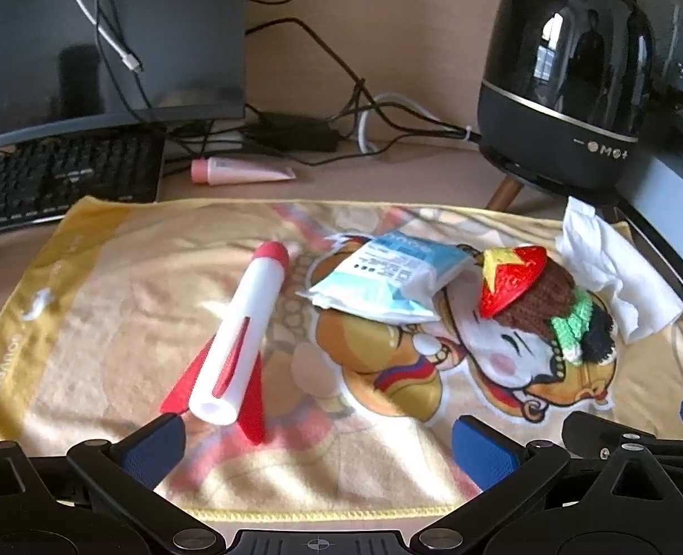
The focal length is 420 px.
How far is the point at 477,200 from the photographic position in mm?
489

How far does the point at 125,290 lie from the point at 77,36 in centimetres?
30.1

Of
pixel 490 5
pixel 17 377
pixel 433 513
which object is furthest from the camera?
pixel 490 5

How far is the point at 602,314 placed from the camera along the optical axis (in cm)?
28.9

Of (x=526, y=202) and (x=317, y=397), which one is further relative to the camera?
(x=526, y=202)

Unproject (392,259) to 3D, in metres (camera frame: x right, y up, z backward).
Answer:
(0.037, 0.013, -0.299)

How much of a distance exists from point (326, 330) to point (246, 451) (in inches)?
4.33

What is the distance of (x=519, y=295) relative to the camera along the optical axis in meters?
0.274

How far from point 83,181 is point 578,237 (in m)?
0.524

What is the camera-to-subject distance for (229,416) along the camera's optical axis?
217mm

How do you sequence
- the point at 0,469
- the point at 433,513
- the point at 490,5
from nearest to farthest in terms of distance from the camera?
the point at 0,469 < the point at 433,513 < the point at 490,5

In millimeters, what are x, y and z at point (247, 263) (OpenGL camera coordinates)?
(-81, 13, -354)

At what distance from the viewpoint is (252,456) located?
0.708ft

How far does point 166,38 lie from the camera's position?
35.8 centimetres

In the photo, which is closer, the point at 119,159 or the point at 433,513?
the point at 433,513

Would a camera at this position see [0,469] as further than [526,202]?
No

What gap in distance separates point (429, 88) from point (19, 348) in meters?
0.588

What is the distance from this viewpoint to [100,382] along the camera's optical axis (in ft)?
0.797

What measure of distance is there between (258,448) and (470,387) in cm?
14.5

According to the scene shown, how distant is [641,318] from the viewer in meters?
0.327

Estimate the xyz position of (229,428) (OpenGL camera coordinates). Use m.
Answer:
(-0.066, -0.088, -0.228)

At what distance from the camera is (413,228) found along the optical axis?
1.368ft

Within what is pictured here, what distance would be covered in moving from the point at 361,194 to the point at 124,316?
28.9cm
